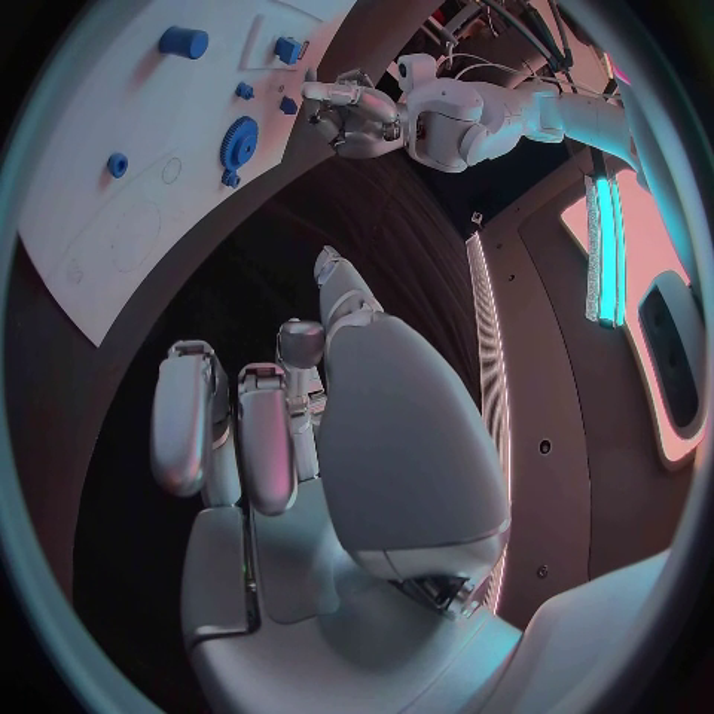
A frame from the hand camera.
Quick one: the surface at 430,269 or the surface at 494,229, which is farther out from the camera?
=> the surface at 494,229
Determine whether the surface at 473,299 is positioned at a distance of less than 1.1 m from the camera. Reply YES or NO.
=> NO
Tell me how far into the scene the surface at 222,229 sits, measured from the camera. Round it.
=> about 0.3 m
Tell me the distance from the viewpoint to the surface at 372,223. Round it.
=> about 1.1 m
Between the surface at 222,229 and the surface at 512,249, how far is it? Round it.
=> about 2.8 m
